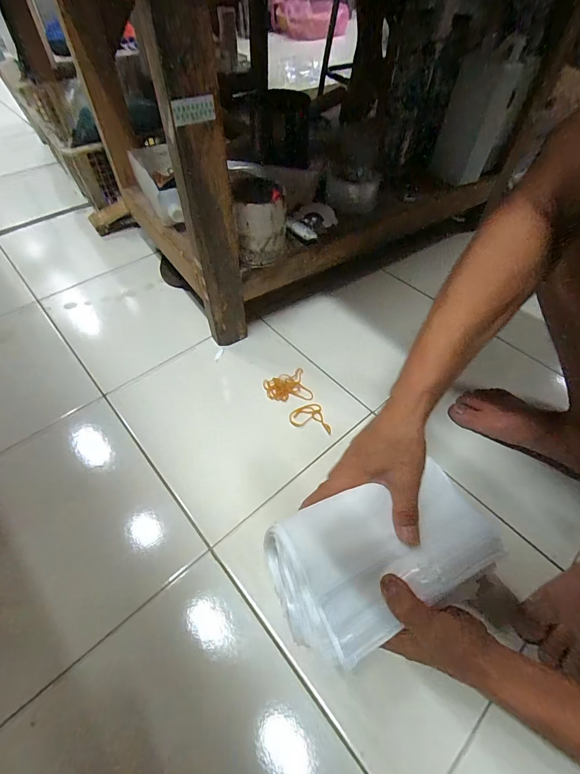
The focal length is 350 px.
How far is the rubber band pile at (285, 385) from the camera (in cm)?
55.7
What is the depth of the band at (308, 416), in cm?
52.7
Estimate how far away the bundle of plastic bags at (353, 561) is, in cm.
33.3
